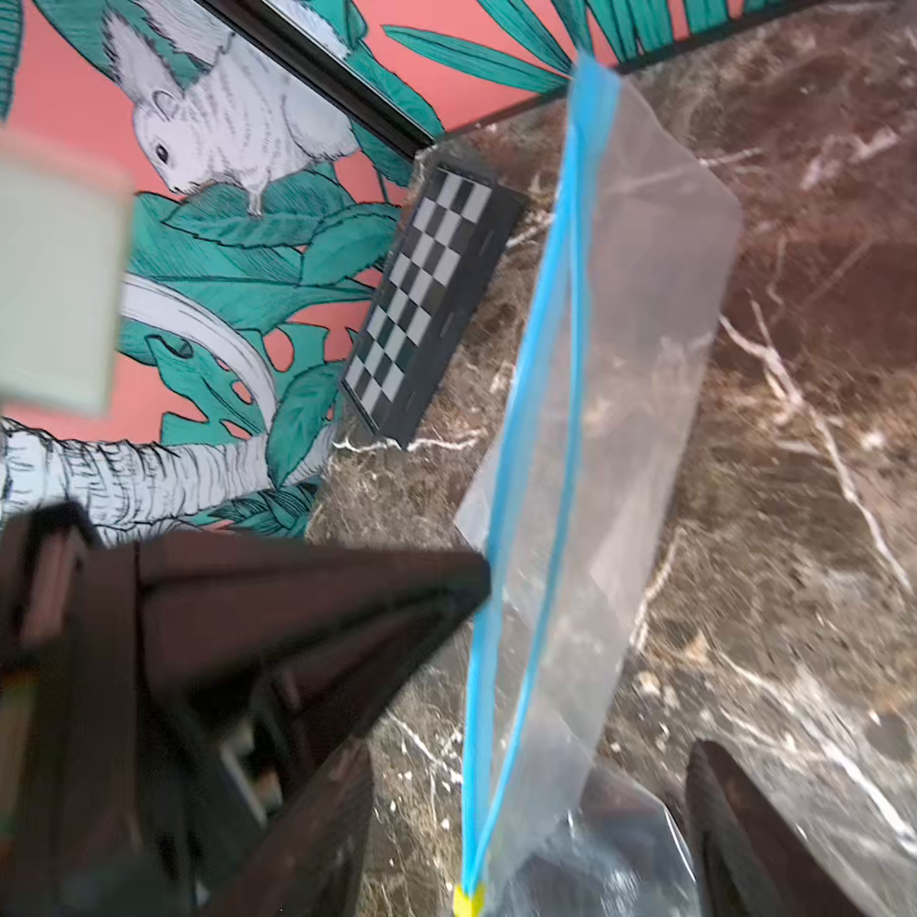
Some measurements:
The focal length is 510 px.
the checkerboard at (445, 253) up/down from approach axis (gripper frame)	46 millimeters up
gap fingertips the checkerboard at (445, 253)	439 millimeters
